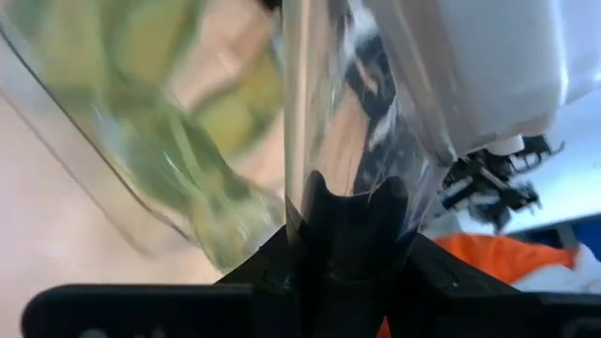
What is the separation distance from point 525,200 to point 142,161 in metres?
0.728

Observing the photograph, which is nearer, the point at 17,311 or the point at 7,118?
the point at 17,311

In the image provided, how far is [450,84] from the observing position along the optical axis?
0.199ft

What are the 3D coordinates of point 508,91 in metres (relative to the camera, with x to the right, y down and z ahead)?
(0.041, -0.016, 0.060)

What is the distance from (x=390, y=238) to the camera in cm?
7.3

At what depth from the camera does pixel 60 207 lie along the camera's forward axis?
0.271 m

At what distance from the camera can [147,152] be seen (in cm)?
34.5

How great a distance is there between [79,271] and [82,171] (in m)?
0.096

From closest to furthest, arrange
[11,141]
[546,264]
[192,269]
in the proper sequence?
[11,141] → [192,269] → [546,264]

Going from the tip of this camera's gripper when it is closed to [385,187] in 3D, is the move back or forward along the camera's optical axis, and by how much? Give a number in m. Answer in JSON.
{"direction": "back", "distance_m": 0.041}

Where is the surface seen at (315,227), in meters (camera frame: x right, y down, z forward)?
(0.003, 0.014, 0.075)

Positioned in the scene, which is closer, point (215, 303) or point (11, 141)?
point (215, 303)

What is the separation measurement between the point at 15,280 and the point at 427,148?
1.024 feet

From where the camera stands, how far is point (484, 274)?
0.063m

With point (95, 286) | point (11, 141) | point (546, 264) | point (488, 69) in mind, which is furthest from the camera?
point (546, 264)

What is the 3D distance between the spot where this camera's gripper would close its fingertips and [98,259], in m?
0.265

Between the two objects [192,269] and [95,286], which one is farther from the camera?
[192,269]

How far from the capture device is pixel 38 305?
0.114ft

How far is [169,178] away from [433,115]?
0.342 meters

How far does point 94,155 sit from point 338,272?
0.325 meters

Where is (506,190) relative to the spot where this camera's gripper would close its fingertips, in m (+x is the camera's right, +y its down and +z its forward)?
(0.433, 0.020, 0.547)

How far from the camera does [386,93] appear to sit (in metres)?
0.063

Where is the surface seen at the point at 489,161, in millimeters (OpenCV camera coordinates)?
(410, -23, 663)

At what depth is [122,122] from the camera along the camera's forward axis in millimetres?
336

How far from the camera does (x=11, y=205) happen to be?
0.248 m

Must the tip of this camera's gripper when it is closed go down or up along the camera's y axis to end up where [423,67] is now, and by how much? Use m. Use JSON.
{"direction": "up", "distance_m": 0.040}
